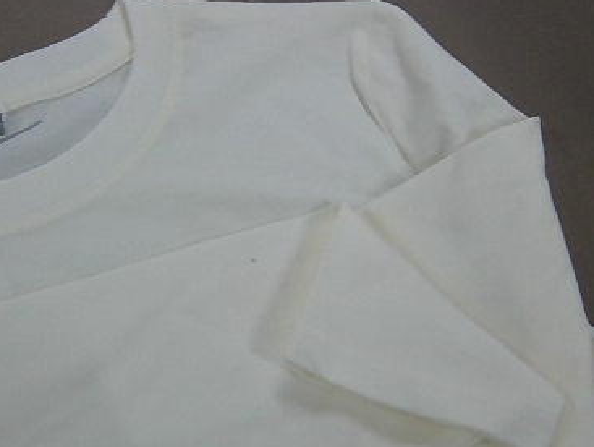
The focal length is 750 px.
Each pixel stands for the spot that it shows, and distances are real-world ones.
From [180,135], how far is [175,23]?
0.220 feet

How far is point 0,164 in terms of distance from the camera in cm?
34.9

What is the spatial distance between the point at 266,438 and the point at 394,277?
95 mm

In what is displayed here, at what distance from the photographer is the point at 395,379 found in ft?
1.113

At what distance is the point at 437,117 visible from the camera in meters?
0.398

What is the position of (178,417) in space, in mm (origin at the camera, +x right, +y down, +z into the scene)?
(-49, 79, 318)

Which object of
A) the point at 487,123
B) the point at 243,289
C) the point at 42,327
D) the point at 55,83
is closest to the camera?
the point at 42,327

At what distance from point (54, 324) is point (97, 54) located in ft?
0.462

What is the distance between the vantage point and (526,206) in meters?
0.382

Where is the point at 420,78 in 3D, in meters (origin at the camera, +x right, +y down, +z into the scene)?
(0.067, -0.079, 0.404)

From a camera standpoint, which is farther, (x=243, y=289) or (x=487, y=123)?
(x=487, y=123)

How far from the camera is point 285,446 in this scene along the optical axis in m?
0.320

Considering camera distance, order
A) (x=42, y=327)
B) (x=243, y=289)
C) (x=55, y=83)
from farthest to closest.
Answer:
(x=55, y=83), (x=243, y=289), (x=42, y=327)

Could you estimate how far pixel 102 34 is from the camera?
38.6 centimetres

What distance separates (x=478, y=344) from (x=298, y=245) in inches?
3.73

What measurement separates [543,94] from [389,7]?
99 millimetres

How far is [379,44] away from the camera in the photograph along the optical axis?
1.348 feet

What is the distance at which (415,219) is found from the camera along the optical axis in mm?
373

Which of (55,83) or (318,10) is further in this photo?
(318,10)

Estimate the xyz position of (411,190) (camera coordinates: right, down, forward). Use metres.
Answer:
(0.058, -0.017, 0.378)

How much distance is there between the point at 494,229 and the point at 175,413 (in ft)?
0.577

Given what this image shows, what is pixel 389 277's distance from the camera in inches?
14.12

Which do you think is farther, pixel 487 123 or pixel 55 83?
pixel 487 123
